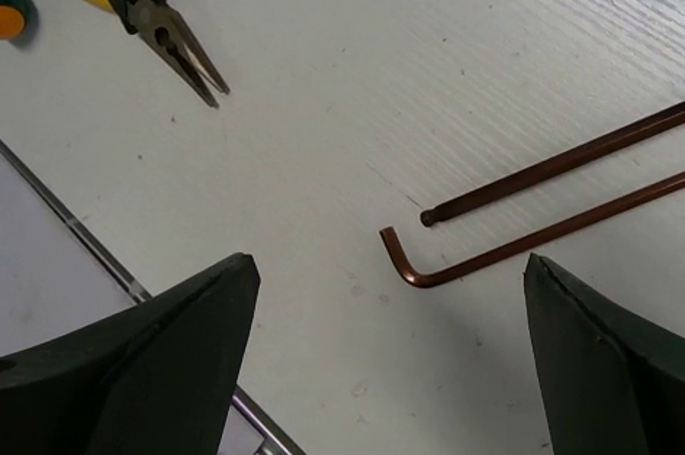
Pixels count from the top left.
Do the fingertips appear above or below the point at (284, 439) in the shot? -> above
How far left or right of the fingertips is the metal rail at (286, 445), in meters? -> left: 0.067 m
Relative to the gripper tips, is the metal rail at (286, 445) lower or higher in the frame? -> lower
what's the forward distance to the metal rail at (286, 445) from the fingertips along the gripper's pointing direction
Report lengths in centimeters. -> 1.6 cm
